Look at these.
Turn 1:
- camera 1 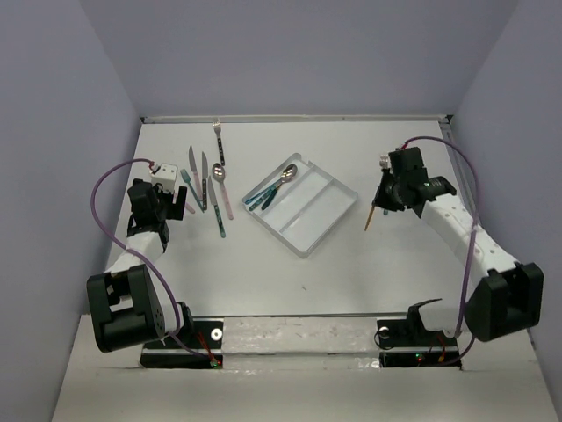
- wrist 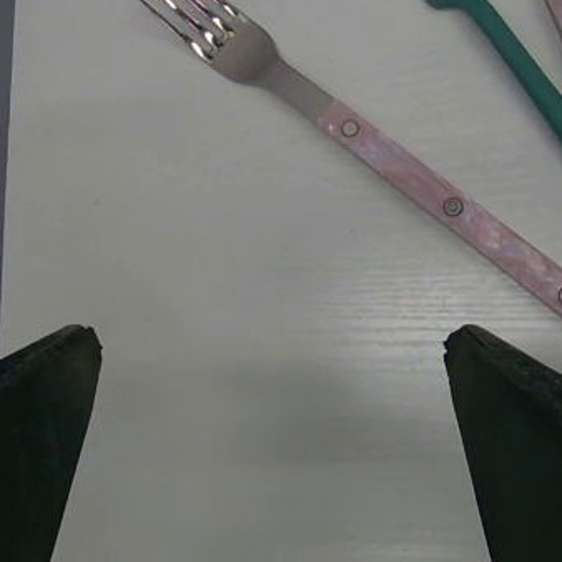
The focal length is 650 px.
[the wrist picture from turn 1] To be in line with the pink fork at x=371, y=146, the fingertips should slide 33 millimetres to the right.
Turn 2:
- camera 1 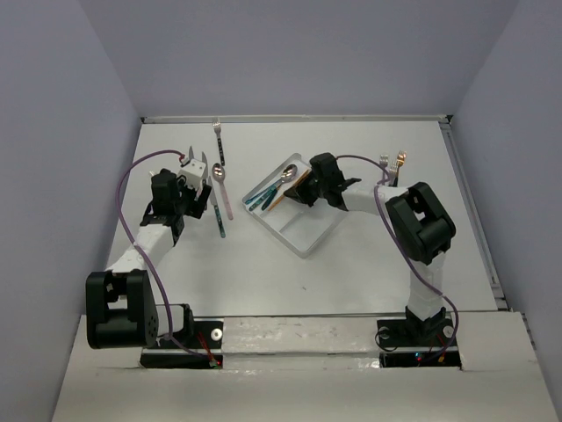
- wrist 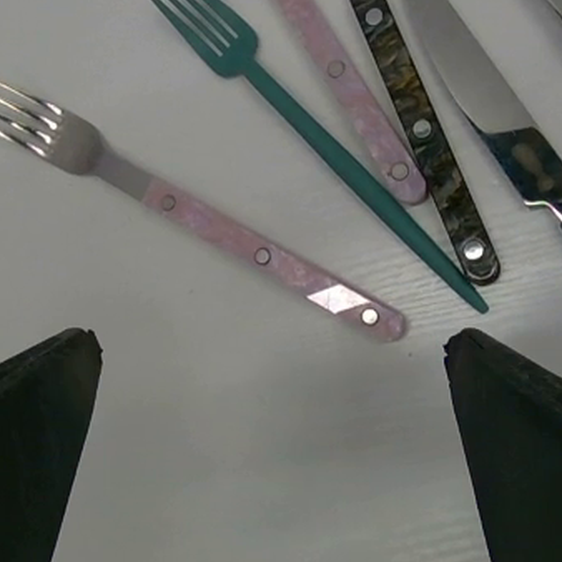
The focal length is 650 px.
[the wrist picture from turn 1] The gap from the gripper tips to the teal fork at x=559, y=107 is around 129 millimetres.
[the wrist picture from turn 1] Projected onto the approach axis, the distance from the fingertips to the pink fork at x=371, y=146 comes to 94 millimetres.
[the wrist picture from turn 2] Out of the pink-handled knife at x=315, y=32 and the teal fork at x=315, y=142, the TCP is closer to the teal fork.
